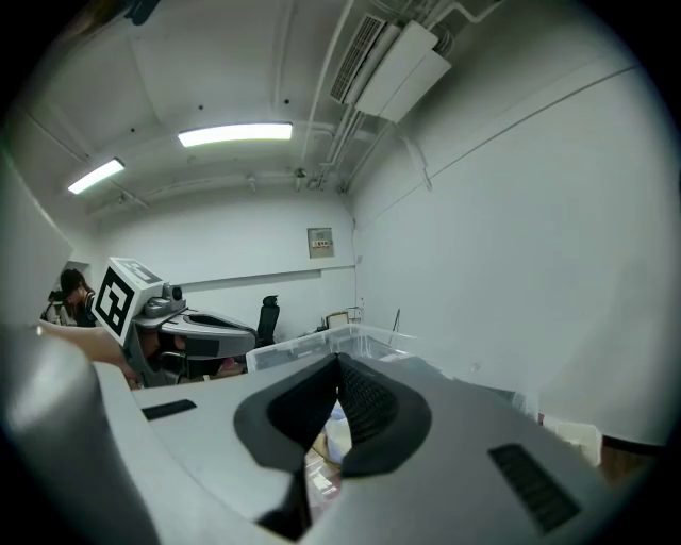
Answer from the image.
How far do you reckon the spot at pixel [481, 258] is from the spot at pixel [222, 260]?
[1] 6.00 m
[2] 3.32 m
[2] 3.32 m
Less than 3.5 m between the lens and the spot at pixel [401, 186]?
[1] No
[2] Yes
[2] Yes
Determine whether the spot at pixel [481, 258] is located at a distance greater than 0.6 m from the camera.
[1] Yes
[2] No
[1] Yes
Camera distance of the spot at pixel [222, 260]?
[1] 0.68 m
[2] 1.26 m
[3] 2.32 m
[3] 2.32 m
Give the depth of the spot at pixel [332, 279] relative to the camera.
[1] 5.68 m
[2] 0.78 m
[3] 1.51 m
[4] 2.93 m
[4] 2.93 m
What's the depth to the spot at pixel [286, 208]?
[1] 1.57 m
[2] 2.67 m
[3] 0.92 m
[2] 2.67 m
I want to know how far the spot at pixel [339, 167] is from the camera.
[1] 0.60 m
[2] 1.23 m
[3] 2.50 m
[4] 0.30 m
[3] 2.50 m
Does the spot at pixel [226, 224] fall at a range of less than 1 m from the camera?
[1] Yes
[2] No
[2] No
